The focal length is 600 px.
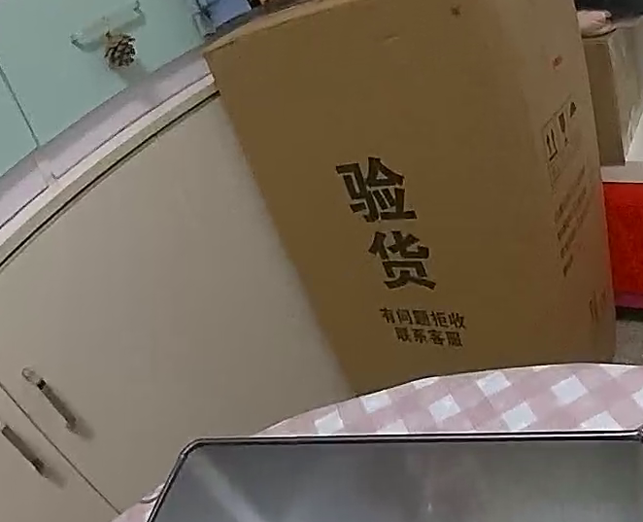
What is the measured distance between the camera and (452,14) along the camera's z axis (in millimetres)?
620

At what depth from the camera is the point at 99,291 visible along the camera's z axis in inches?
30.22

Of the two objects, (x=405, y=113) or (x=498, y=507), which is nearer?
(x=498, y=507)

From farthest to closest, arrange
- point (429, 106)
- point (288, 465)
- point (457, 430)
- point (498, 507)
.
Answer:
point (429, 106), point (457, 430), point (288, 465), point (498, 507)

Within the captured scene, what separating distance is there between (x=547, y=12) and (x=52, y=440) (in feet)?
2.759

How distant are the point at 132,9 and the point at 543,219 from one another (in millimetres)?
714

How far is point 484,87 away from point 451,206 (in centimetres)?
18.6

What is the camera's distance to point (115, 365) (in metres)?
0.784

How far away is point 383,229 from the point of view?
88.3 centimetres

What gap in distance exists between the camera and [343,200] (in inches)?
35.09

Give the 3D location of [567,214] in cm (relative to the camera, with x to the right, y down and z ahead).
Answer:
(34.2, -7.7, 80.7)

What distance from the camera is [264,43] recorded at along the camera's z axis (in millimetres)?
786

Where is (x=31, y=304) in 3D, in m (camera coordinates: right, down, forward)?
(-0.364, 0.030, 0.690)

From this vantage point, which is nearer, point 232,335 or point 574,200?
point 574,200

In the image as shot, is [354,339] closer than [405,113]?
No

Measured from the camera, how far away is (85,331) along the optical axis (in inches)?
29.54

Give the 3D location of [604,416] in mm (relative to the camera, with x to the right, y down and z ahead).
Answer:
(109, 58, 207)

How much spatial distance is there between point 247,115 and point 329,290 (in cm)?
33.7

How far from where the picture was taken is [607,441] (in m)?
0.129

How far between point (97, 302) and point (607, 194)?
87.6 centimetres

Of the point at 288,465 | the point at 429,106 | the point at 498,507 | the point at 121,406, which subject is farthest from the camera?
the point at 121,406

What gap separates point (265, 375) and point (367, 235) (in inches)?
11.86

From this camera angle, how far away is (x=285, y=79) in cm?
80.6
